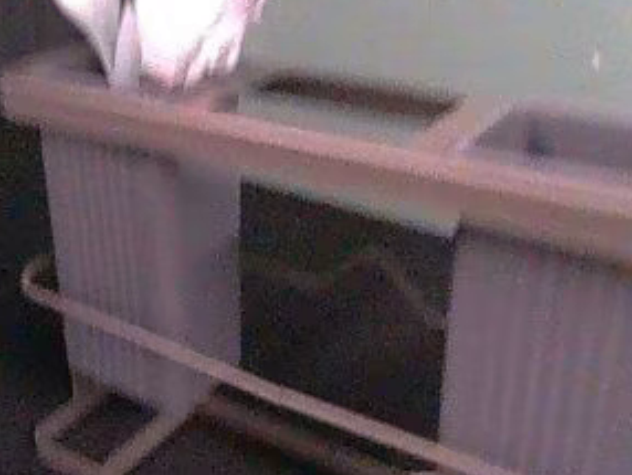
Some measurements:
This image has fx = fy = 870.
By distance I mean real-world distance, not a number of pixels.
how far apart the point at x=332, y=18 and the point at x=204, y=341 62.5cm
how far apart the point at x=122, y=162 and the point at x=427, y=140 10.2cm
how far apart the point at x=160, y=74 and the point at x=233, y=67 3.8cm
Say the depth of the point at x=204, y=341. 31.3cm
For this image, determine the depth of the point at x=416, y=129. 25.5cm
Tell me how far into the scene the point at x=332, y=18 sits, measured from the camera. 88.0cm
